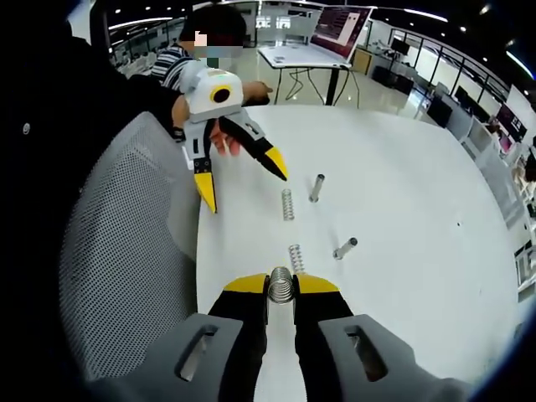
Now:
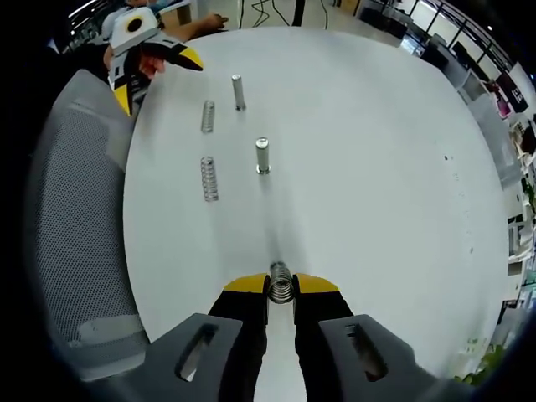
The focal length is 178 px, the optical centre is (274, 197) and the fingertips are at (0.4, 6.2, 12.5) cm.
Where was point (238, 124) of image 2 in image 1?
[310, 210]
